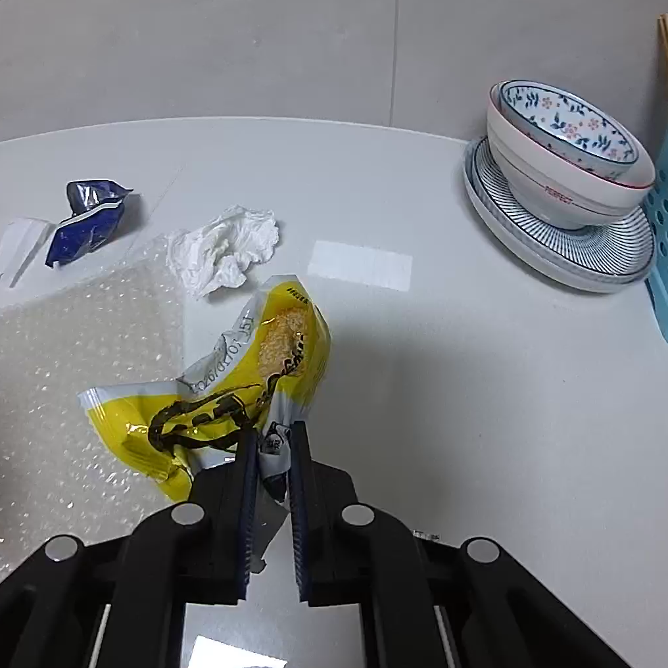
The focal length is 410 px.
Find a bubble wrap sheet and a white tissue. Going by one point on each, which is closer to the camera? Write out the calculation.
Bubble wrap sheet: pixel (48, 477), depth ~ 22.7 cm
White tissue: pixel (208, 257), depth ~ 27.4 cm
Compare the depths: 22.7 < 27.4
Answer: bubble wrap sheet
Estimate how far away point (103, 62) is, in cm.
36.1
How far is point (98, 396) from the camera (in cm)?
11.1
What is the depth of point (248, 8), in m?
0.286
